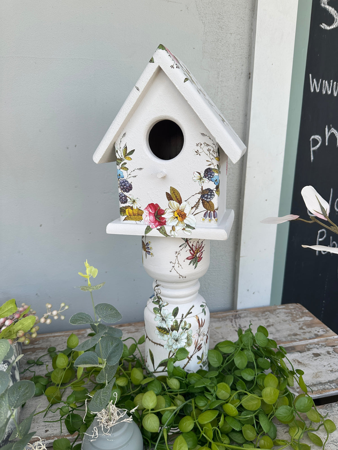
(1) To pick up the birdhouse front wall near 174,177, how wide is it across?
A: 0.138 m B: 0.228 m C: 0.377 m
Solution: A
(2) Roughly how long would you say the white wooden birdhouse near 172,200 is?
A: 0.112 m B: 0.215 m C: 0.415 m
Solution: C
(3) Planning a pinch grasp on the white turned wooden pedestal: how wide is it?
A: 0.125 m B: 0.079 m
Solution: B
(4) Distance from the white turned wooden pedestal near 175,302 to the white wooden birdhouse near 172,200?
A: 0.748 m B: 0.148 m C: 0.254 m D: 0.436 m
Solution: B
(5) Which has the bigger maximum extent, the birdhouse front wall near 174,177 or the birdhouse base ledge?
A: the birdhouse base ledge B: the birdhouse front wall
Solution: B
